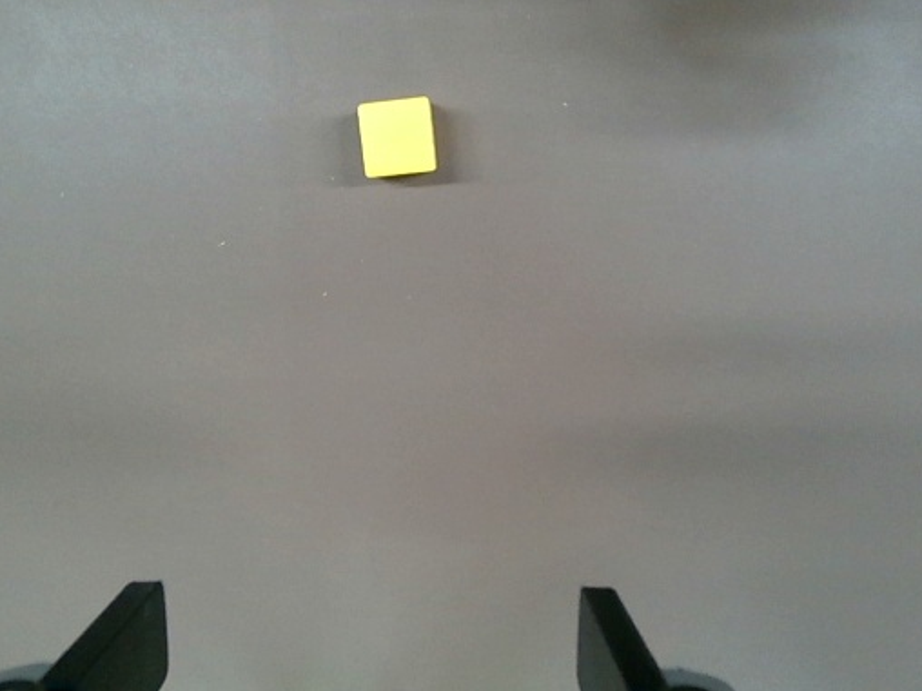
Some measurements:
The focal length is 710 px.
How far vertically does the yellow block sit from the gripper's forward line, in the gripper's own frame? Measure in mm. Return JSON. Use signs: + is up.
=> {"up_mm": 161}
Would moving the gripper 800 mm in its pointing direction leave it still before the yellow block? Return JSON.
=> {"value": false}
